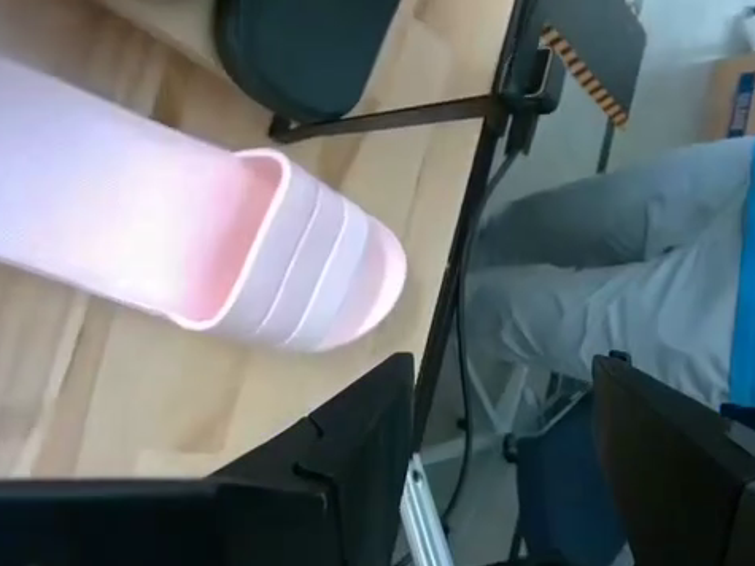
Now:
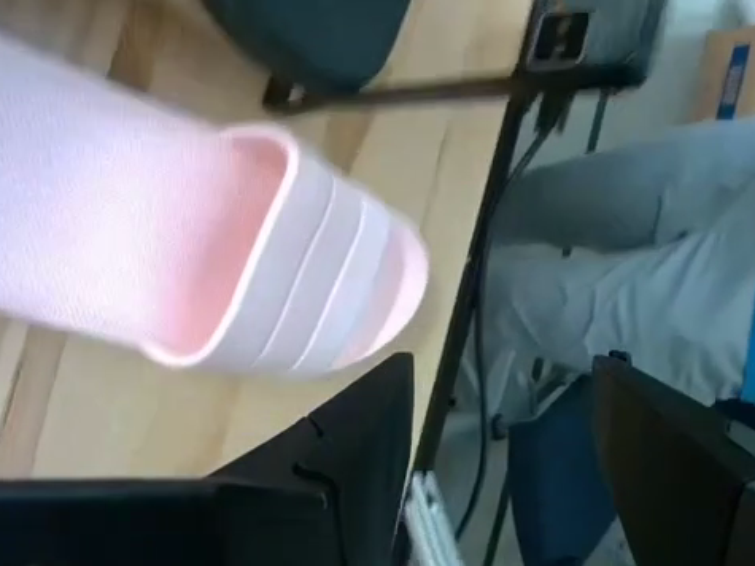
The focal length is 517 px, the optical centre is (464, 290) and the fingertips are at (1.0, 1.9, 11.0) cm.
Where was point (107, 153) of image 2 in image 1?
[146, 172]
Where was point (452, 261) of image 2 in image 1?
[432, 265]
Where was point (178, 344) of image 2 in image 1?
[193, 315]
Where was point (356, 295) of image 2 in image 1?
[341, 284]
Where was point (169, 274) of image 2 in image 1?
[188, 263]
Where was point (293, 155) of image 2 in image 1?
[286, 169]
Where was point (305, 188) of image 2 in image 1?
[296, 196]
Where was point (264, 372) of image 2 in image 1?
[265, 344]
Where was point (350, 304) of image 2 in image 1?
[336, 291]
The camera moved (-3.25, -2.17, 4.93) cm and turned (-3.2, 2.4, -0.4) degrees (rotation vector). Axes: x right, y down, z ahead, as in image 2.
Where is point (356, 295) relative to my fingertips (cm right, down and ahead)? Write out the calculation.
Same point in image 1: (341, 284)
Lens distortion: small
Without the rotation = (341, 284) rotated by (3.2, -2.4, 0.4) degrees = (318, 254)
Disparity in y = 254 − 295 = -41 px
Pixels from centre = 254 − 290 = -36 px
Depth = (focal length × move down − pixels from centre × move ahead) ÷ disparity = (517 × (-2.17) − (-36) × 4.93) ÷ (-41) = (-1121.89 − (-177.48)) ÷ (-41) = -944.41 ÷ (-41) = 23.0 cm
Right of the camera = (x − centre x) × depth ÷ focal length = (356 − 464) × 23.0 ÷ 517 = -4.8 cm
Down from the camera = (y − centre y) × depth ÷ focal length = (295 − 290) × 23.0 ÷ 517 = 0.2 cm
From the fingertips = (right, down, depth) − fingertips = (-4.8, 0.2, 23.0) − (1.0, 1.9, 11.0) = (-5.8, -1.7, 12.0) cm
Between the fingers? no
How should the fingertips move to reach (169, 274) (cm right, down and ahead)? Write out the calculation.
Same point in image 1: (188, 263)
Lens distortion: small
Without the rotation = (188, 263) rotated by (3.2, -2.4, 0.4) degrees = (158, 231)
Disparity in y = 231 − 274 = -43 px
Pixels from centre = 231 − 290 = -59 px
Depth = (focal length × move down − pixels from centre × move ahead) ÷ disparity = (517 × (-2.17) − (-59) × 4.93) ÷ (-43) = (-1121.89 − (-290.87)) ÷ (-43) = -831.02 ÷ (-43) = 19.3 cm
Right of the camera = (x − centre x) × depth ÷ focal length = (169 − 464) × 19.3 ÷ 517 = -11.0 cm
Down from the camera = (y − centre y) × depth ÷ focal length = (274 − 290) × 19.3 ÷ 517 = -0.6 cm
From the fingertips = (right, down, depth) − fingertips = (-11.0, -0.6, 19.3) − (1.0, 1.9, 11.0) = (-12.0, -2.5, 8.3) cm
Between the fingers? no
